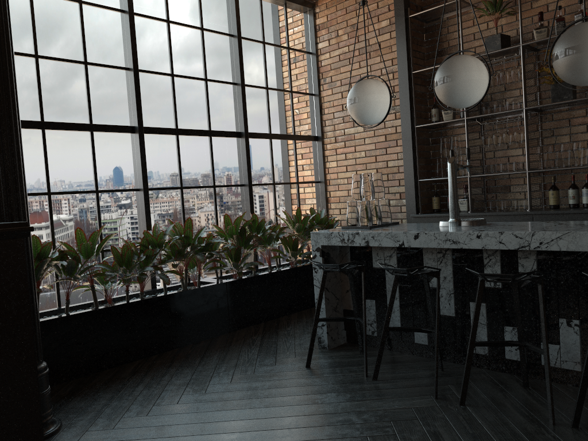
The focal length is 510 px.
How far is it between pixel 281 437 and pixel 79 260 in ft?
6.82

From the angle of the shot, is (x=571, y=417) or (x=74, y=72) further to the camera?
(x=74, y=72)

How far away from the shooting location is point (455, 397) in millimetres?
2832

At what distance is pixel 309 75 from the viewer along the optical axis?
6.23 metres

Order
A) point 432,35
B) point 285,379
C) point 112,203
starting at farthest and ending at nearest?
point 432,35, point 112,203, point 285,379

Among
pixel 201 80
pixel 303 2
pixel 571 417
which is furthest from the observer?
pixel 303 2

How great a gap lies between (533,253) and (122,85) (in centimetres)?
356

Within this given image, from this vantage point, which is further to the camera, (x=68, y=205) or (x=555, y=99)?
(x=555, y=99)

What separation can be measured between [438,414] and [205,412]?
127 centimetres

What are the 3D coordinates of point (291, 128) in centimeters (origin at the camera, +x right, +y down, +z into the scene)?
(-2, -108, 599)

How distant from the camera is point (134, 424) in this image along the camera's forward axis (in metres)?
2.78

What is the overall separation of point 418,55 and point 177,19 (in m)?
2.56

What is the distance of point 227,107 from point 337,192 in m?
1.71

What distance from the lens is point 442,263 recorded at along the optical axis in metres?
3.36

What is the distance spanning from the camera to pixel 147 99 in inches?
184

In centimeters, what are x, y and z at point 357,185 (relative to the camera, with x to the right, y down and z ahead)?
(49, -27, 394)

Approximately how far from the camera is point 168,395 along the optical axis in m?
3.16

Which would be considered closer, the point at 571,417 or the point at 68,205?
the point at 571,417

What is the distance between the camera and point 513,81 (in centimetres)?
474

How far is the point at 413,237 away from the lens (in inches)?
128

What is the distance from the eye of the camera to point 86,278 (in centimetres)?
355

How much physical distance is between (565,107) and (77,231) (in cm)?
437

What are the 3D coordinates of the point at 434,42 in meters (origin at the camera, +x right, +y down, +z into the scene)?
(1.53, -1.95, 5.56)
